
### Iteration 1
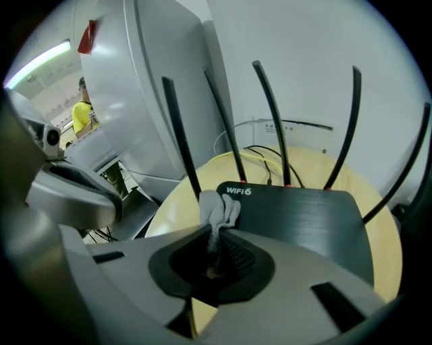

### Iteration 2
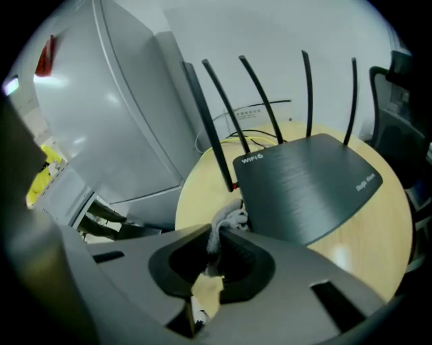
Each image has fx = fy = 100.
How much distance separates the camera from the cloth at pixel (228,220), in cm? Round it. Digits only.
11
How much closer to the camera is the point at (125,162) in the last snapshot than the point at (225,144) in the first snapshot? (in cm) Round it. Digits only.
53
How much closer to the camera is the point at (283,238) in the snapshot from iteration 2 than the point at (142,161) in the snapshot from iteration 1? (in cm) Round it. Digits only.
29
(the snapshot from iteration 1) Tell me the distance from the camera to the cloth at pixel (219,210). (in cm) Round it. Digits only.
12
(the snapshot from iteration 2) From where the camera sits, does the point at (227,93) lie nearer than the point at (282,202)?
No.
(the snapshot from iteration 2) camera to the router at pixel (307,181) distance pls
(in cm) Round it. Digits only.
11
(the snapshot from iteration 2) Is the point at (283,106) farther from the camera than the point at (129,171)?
Yes.
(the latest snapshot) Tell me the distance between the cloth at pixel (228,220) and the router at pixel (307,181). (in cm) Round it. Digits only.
12
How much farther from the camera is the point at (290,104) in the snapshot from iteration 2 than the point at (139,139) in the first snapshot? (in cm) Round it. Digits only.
5
